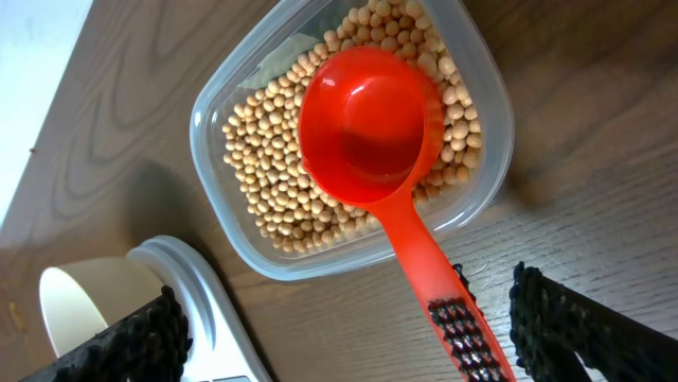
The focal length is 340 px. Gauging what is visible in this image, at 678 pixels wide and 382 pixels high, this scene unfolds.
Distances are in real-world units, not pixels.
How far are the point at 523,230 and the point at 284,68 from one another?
154 millimetres

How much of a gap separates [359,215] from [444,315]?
0.214ft

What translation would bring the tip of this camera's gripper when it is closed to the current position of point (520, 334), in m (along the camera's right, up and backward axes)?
(0.044, 0.000, 0.013)

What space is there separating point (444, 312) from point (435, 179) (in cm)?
5.4

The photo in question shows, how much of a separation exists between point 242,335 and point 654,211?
315 mm

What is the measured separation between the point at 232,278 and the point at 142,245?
0.103 meters

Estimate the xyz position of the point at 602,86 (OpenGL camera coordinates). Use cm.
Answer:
(12.0, 4.6, -15.3)

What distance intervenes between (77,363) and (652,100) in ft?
0.697

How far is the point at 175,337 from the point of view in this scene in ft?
0.305

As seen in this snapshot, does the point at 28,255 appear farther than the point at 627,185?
Yes

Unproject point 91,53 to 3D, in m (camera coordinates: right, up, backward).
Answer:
(-0.267, 0.148, -0.373)

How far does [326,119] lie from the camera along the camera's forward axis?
164 mm

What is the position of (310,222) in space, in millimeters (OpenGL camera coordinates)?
(-14, -19, -196)

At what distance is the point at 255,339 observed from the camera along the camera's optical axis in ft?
1.093

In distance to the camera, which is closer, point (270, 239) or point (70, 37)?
point (270, 239)

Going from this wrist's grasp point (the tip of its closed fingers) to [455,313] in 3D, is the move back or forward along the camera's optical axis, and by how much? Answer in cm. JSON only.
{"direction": "forward", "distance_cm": 3.5}

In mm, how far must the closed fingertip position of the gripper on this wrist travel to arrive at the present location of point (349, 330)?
188

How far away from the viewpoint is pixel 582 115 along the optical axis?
0.159 meters

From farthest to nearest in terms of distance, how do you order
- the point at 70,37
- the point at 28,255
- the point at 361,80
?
1. the point at 28,255
2. the point at 70,37
3. the point at 361,80

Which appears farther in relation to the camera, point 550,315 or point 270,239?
point 270,239

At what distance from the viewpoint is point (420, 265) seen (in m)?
0.134

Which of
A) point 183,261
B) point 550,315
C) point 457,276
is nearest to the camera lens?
point 550,315

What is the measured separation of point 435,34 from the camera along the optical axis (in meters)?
0.133

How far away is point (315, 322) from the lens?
0.931ft

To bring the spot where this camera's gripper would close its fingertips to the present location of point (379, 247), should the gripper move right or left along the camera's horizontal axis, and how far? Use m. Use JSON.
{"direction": "right", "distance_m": 0.020}

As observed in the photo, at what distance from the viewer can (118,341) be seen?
0.236ft

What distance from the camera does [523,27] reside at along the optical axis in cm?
16.3
